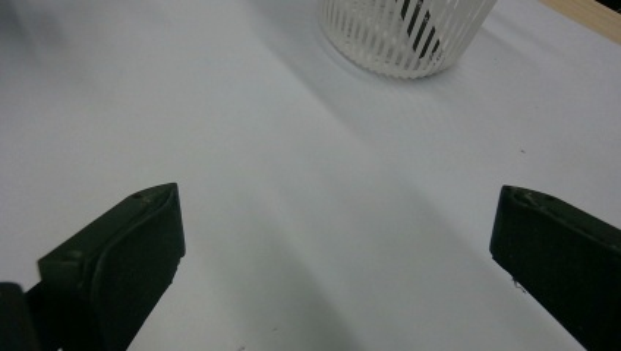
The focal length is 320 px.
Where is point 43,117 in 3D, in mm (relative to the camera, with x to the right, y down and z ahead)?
(-183, -39, 217)

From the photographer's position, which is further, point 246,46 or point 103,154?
point 246,46

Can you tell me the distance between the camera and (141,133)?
21.4 centimetres

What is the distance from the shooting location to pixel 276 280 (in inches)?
6.69

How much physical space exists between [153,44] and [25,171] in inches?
5.12

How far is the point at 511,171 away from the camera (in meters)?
0.208

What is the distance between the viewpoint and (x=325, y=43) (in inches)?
10.38

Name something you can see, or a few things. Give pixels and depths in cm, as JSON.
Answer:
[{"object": "basket", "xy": [402, 34], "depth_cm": 20.4}]

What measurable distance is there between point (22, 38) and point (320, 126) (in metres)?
0.252

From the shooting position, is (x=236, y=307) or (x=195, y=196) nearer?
(x=236, y=307)

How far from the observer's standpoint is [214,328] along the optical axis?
15.7 centimetres

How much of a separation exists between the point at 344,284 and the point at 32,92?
25.5cm

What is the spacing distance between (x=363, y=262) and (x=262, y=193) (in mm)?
72

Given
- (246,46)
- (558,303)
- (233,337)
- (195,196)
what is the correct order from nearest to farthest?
(558,303) → (233,337) → (195,196) → (246,46)

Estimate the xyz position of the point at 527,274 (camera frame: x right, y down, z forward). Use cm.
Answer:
(5.4, 2.5, 7.9)

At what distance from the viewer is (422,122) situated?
226mm

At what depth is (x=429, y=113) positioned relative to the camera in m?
0.230

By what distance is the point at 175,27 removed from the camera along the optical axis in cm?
26.8
